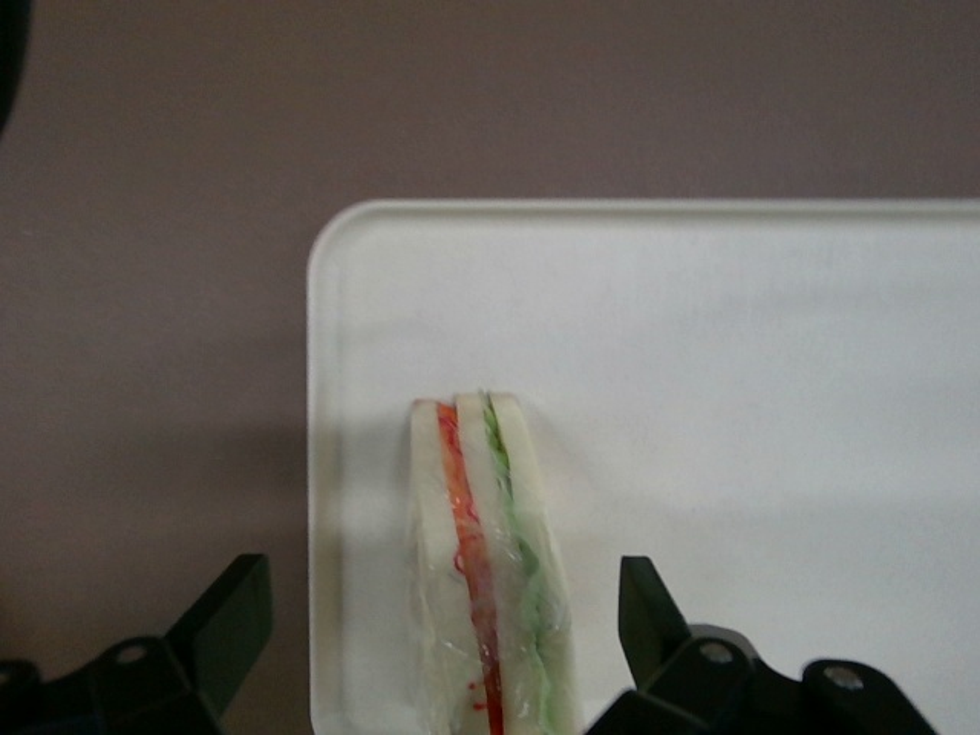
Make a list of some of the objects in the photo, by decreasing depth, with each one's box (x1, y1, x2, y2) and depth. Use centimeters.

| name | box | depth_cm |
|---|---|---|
| white plastic tray | [309, 202, 980, 735] | 26.3 |
| wrapped sandwich | [410, 394, 579, 735] | 18.7 |

